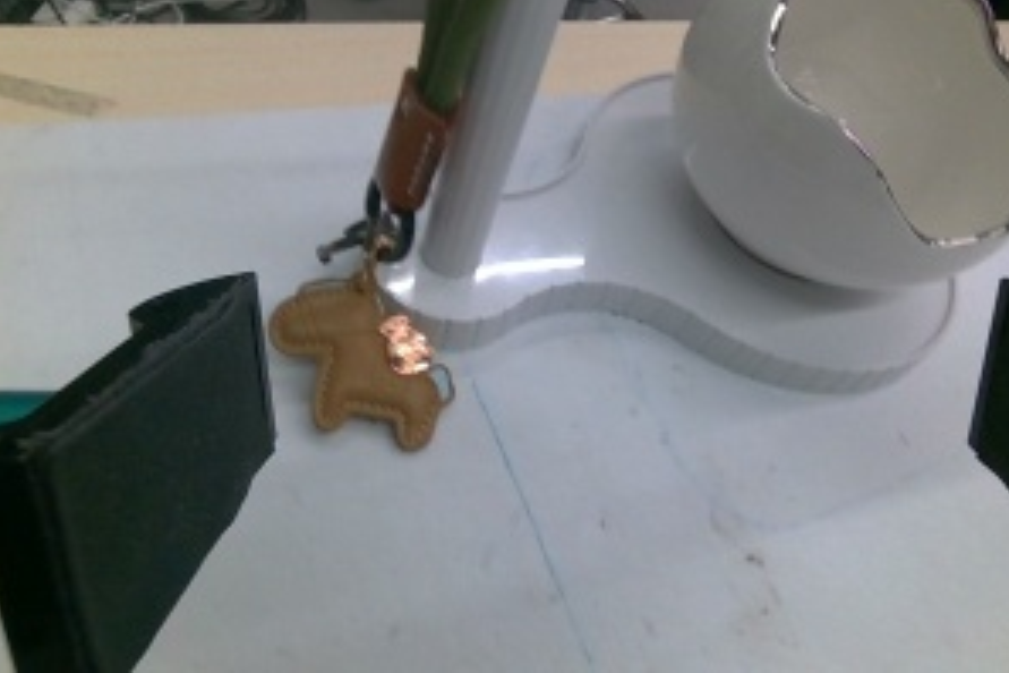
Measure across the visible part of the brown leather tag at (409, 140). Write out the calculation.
True span ≈ 1.5 cm
Opposite edges: (389, 134), (444, 151)
Span in pixels = √((444 − 389)² + (151 − 134)²) = 58 px
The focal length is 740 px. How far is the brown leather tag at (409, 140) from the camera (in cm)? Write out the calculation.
Distance = focal length × true span / span in pixels = 740 × 1.5 / 58 = 19.1 cm
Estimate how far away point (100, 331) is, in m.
0.21
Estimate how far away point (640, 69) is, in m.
0.41
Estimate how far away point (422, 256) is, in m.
0.24
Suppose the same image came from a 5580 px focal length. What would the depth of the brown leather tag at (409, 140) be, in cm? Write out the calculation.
Distance = focal length × true span / span in pixels = 5580 × 1.5 / 58 = 144.3 cm
